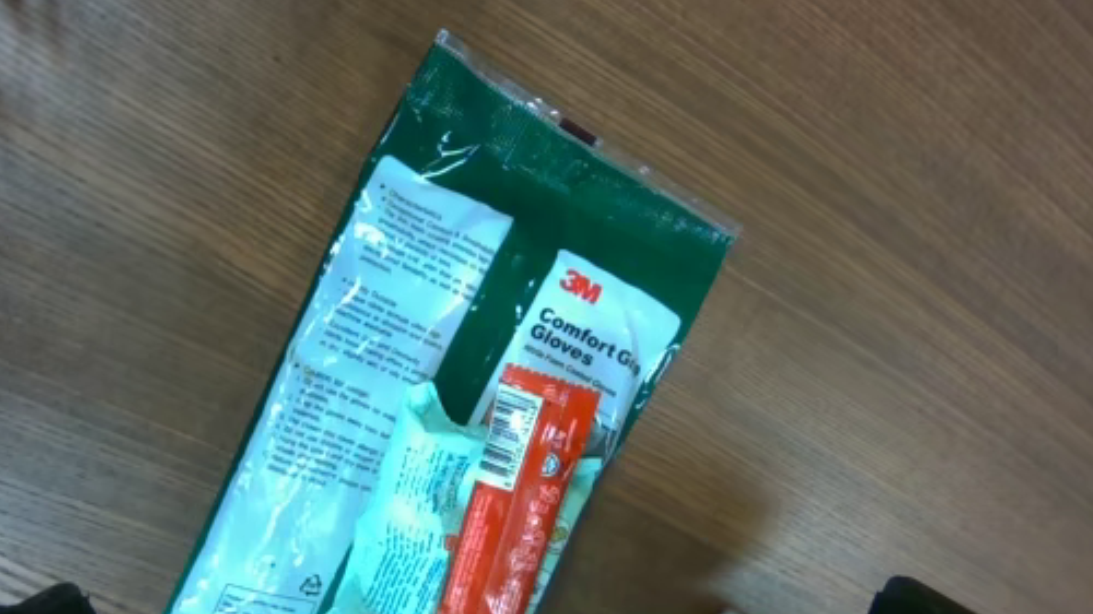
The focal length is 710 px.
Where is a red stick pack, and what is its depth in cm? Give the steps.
Position in the image: (545, 407)
Edge pixels: (460, 541), (539, 567)
Size in the image = √((539 - 460)² + (567 - 541)²) = 83 px
Real size ≈ 2.7 cm
Depth = focal length · real size / size in the image = 710 · 2.7 / 83 = 23.1 cm
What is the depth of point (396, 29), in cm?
25.1
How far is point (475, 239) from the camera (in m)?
0.251
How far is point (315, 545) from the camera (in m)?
0.250
